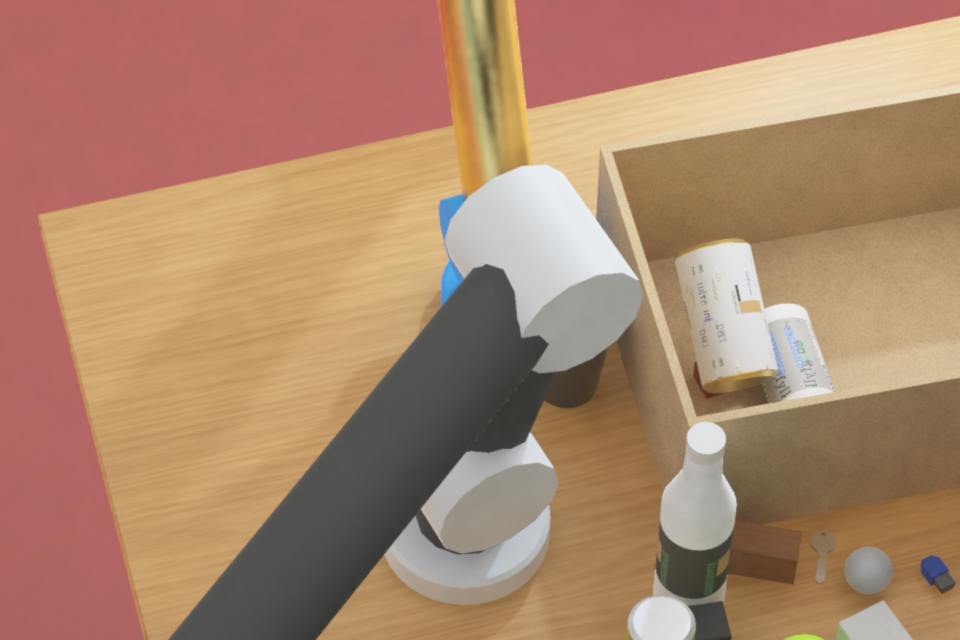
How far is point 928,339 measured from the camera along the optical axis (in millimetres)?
2732

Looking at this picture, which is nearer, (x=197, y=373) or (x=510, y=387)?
(x=510, y=387)

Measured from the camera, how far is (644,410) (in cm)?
265.6

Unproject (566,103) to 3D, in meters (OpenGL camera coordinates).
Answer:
(0.082, 0.204, -2.898)

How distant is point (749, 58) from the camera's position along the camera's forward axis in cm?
388.8

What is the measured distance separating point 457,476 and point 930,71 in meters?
0.746

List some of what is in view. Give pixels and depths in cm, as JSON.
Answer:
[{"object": "key", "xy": [822, 551], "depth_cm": 260.0}, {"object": "can", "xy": [726, 315], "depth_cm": 261.3}]

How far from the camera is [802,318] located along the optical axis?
8.796ft

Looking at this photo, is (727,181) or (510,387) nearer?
(510,387)

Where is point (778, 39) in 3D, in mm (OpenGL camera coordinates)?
(379, 357, -3908)

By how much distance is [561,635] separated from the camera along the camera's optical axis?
2554mm

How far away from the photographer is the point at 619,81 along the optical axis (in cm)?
386.5

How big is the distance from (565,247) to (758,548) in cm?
38.6

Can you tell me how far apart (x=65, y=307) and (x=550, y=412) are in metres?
0.447

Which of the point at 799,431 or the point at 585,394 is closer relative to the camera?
the point at 799,431

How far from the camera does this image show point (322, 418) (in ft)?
8.801

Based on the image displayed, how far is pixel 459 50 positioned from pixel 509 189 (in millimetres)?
227

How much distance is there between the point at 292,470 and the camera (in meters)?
2.650
